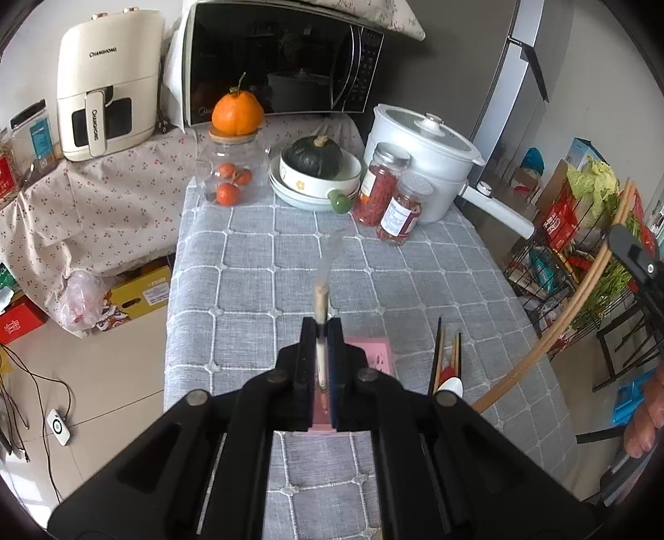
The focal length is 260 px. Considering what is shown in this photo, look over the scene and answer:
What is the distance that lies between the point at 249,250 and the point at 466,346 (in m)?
0.353

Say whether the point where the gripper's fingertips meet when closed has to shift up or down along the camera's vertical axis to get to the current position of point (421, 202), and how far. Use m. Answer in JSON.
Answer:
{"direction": "up", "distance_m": 0.128}

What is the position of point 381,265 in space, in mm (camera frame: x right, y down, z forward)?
(95, 5, 396)

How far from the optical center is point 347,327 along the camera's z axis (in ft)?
1.026

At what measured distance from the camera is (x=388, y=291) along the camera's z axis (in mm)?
365

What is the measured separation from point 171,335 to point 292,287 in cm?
17.3

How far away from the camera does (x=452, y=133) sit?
17.79 inches

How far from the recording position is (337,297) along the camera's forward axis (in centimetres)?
34.0

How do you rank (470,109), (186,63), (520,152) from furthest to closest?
1. (520,152)
2. (470,109)
3. (186,63)

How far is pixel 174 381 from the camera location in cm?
22.6

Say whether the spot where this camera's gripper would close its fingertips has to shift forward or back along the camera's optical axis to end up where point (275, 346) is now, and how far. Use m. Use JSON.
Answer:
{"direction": "forward", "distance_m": 0.147}

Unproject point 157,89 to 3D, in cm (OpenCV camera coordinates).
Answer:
(-33.1, -34.9, 34.9)

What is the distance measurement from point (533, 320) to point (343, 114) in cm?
75.6

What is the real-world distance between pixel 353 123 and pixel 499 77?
1.460 ft

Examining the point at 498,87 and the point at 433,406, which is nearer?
the point at 433,406

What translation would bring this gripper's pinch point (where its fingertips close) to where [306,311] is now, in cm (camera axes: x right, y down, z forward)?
(-1.7, 2.7, 18.5)

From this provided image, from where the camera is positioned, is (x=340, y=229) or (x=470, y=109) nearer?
(x=340, y=229)

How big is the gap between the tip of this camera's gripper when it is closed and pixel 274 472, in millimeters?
182

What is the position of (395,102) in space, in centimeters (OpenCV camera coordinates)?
(23.7, -50.5, 67.2)

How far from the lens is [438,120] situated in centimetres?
40.0

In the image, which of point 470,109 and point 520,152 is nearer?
point 470,109

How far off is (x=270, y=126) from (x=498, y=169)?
73.8 centimetres

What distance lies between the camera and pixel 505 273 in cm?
55.4

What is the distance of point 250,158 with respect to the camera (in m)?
0.397

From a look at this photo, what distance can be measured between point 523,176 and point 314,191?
8.541 ft

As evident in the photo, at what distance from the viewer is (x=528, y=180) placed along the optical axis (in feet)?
5.979

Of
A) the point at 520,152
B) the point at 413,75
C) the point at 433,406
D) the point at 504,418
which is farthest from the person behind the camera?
the point at 520,152
